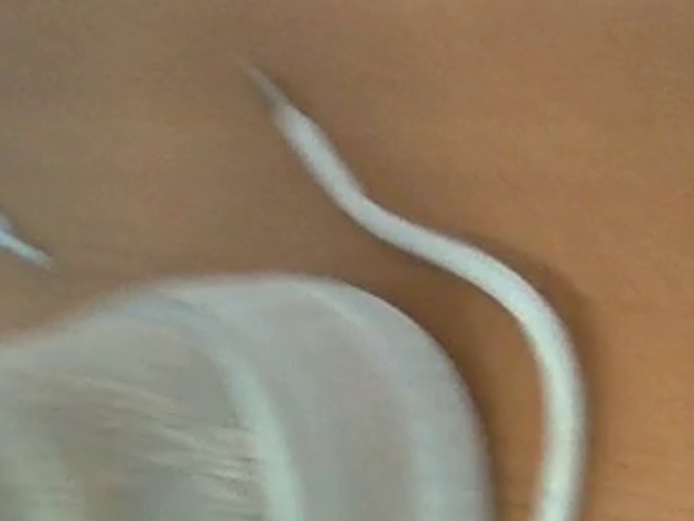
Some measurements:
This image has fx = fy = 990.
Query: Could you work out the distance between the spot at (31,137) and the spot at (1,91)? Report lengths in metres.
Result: 0.020 m
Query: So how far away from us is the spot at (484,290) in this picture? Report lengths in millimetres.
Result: 174 mm
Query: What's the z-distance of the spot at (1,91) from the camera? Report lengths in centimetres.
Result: 27.6 cm
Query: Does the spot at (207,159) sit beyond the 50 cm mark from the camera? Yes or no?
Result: no
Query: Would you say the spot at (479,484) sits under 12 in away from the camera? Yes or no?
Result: yes
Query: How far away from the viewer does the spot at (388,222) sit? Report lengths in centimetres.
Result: 18.8 cm
